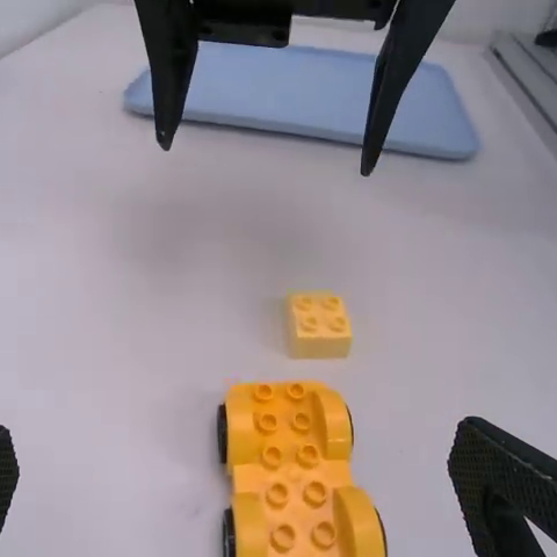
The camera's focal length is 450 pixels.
Whether the small yellow block seen at x=318, y=322 is to the gripper's right. Yes
What is the depth gap between the gripper fingertips and the small yellow block seen at x=318, y=322, along the approach direction only? Roughly is fine. 15 cm
